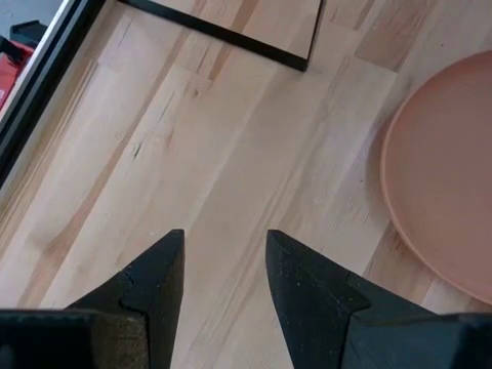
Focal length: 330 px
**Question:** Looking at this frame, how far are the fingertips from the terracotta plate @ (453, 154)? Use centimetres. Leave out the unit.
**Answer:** 23.8

